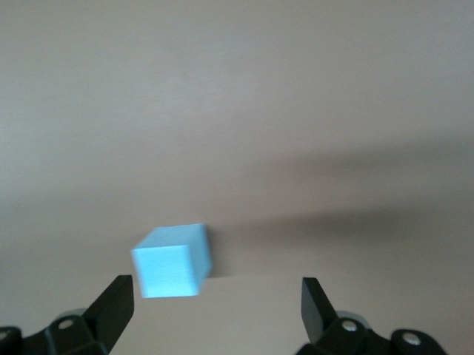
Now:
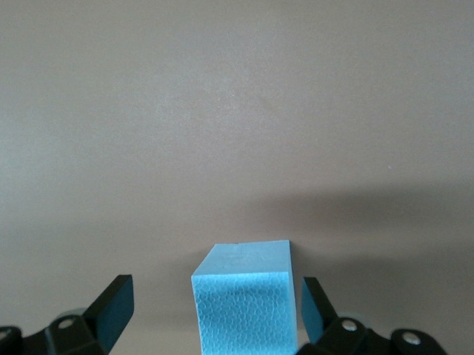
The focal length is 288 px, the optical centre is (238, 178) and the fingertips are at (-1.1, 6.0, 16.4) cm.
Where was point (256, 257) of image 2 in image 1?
[175, 236]
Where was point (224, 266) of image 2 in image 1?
[154, 242]
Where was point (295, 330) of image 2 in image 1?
[200, 279]
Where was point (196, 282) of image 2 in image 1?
[134, 253]
